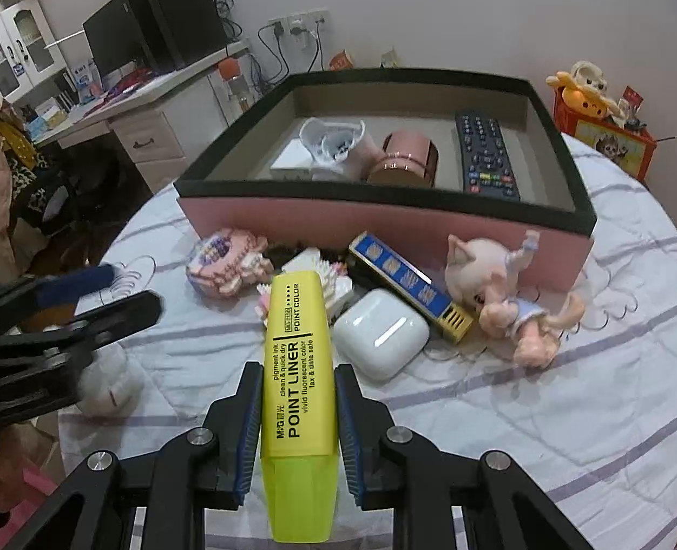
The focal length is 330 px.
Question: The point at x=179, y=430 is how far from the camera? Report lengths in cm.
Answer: Somewhere near 15.4 cm.

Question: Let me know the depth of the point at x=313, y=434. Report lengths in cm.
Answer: 9.6 cm from the camera.

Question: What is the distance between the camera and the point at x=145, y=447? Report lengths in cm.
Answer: 14.6 cm or so.

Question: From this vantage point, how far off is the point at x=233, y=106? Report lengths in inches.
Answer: Close to 40.6 in.

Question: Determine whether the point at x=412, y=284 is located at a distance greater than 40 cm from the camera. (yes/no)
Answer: No.

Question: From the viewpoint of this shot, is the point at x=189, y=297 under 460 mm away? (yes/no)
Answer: Yes.

